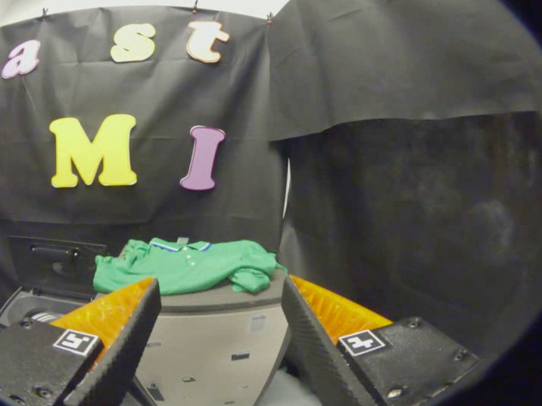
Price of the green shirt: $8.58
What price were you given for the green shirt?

The price given for the green shirt is $8.58.

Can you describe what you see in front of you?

A folded green garment with a collar lies on a grey surface between my two gripper fingers, which have orange parts. Behind it hangs black sheeting decorated with colourful letters. More dark sheeting hangs on the right.

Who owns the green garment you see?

I can't tell who owns it from the photo.

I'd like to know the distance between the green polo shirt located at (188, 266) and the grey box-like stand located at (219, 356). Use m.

Between the green polo shirt located at (188, 266) and the grey box-like stand located at (219, 356), the distance is 0.263 metres.

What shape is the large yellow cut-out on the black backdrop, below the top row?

A capital letter M

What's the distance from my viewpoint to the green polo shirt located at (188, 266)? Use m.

The depth of the green polo shirt located at (188, 266) is 0.459 metres.

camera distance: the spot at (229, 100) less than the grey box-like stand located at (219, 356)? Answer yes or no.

No

